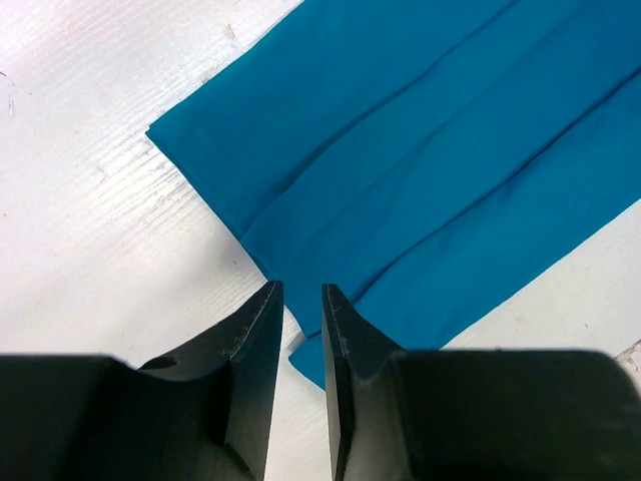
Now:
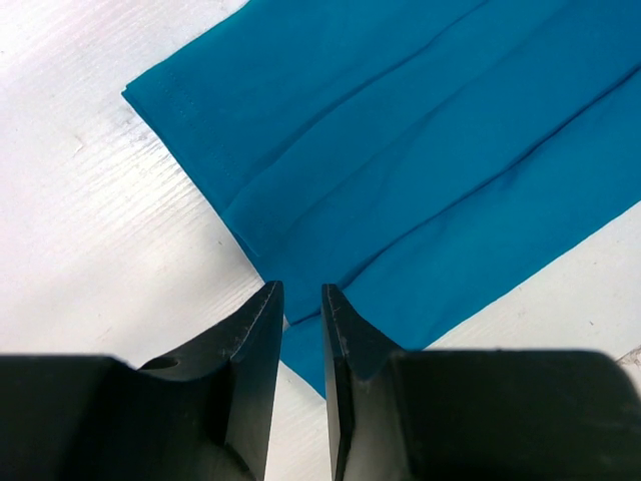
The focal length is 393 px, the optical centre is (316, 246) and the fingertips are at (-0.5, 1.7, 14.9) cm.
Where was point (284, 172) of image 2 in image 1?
[297, 197]
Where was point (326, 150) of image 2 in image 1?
[335, 175]
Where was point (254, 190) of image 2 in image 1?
[271, 216]
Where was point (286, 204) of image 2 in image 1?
[301, 227]
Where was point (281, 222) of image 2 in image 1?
[297, 244]
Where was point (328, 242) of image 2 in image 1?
[340, 258]
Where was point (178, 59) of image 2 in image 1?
[196, 99]
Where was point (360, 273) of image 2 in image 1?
[370, 285]
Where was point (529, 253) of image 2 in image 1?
[526, 261]
